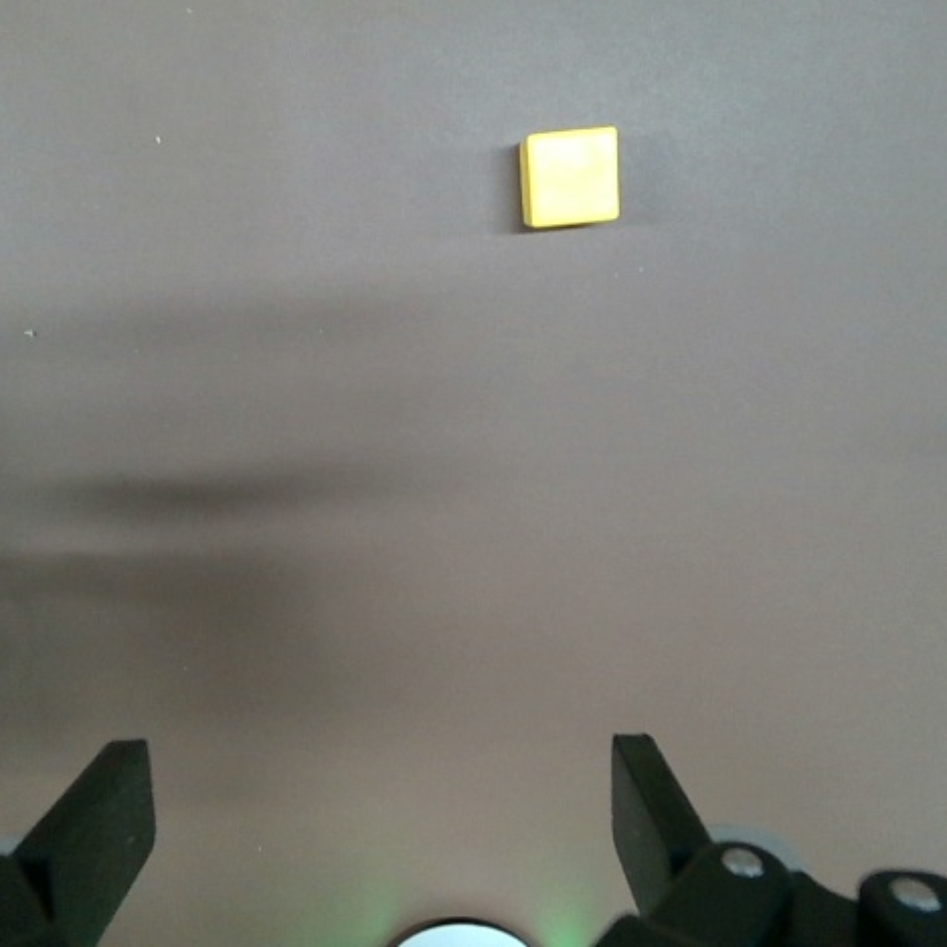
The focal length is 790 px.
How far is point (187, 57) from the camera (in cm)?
46.6
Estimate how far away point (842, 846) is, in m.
0.631
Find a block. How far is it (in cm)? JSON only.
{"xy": [571, 177], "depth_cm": 44.7}
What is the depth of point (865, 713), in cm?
59.3
